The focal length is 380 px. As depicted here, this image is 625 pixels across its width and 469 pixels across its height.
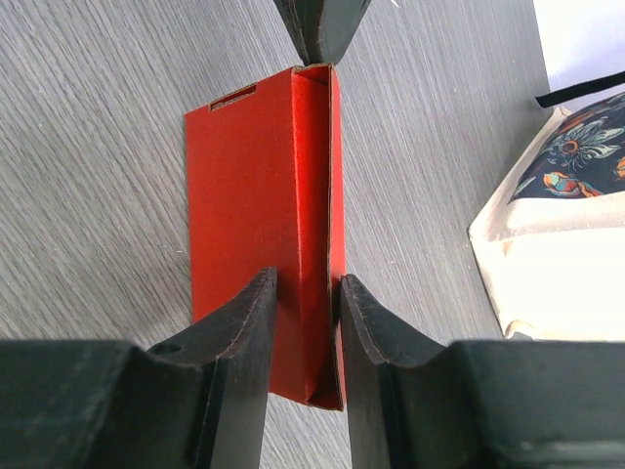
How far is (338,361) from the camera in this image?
148 mm

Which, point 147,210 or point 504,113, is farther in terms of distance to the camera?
point 504,113

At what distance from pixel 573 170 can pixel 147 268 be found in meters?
0.391

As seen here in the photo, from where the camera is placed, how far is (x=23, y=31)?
0.500 ft

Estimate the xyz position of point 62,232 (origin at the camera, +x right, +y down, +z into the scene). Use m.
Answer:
(-0.106, -0.001, 0.160)

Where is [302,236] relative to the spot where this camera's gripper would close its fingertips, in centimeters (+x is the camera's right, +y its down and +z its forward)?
(-0.1, -1.7, -1.0)

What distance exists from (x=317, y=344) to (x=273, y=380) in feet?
0.088

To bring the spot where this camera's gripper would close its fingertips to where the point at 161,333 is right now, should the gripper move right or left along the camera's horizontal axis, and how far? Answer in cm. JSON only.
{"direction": "left", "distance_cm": 7.2}

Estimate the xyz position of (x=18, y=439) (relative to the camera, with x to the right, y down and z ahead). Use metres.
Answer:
(-0.023, 0.016, 0.030)

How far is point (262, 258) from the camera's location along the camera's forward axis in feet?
0.505

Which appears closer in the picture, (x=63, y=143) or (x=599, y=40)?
(x=63, y=143)

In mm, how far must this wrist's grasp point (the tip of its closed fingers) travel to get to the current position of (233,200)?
48

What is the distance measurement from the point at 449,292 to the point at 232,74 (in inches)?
10.56

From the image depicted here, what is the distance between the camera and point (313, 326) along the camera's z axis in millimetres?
144

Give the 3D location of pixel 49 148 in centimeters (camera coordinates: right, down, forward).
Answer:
(-11.0, -3.6, 15.7)

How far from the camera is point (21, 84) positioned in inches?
5.98

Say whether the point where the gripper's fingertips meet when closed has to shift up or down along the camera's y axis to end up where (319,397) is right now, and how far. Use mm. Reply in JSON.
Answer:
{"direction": "down", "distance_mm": 45}

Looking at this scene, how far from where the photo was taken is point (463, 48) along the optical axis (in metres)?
0.381

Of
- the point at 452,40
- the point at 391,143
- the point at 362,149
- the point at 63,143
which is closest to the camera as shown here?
the point at 63,143

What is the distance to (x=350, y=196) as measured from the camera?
0.273 metres

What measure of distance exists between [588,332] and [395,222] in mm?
250

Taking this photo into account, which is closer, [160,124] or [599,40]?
[160,124]

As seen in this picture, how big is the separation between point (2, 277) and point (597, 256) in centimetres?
42.0

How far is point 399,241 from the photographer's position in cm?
30.9

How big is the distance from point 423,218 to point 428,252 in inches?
1.20

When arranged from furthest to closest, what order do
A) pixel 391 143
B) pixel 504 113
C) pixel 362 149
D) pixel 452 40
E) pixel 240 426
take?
pixel 504 113 → pixel 452 40 → pixel 391 143 → pixel 362 149 → pixel 240 426

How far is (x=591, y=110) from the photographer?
0.426 m
